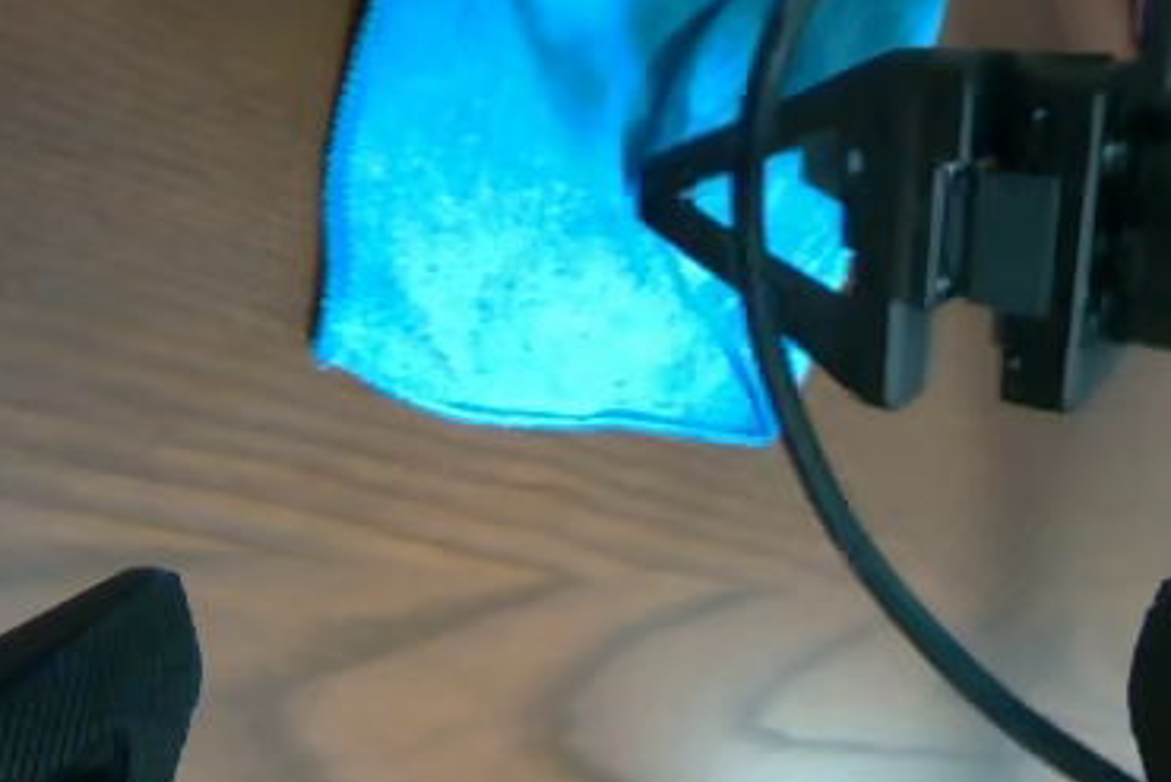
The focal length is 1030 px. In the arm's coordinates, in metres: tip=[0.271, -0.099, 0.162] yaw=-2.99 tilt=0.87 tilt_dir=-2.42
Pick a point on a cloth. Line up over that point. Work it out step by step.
Cloth: at (520, 232)
Spot straight below the gripper: (77, 395)
Offset right in the picture ≈ 0.109 m
Offset up in the picture ≈ 0.035 m
Picture right, in the arm's axes = (cos(yaw), sin(yaw)) = (cos(-2.99), sin(-2.99)) = (-0.989, -0.151)
Picture up, in the arm's axes = (-sin(yaw), cos(yaw)) = (0.151, -0.989)
Move = offset right * picture right + offset up * picture up = 0.109 * (-0.989, -0.151) + 0.035 * (0.151, -0.989) = (-0.103, -0.051) m
Goal = tip + move = (0.271, -0.099) + (-0.103, -0.051) = (0.168, -0.150) m
Distance to move = sqrt((-0.103)^2 + (-0.051)^2) = 0.115 m
Lined up before moving (within 0.02 m)? 0.115 >= 0.02, so no
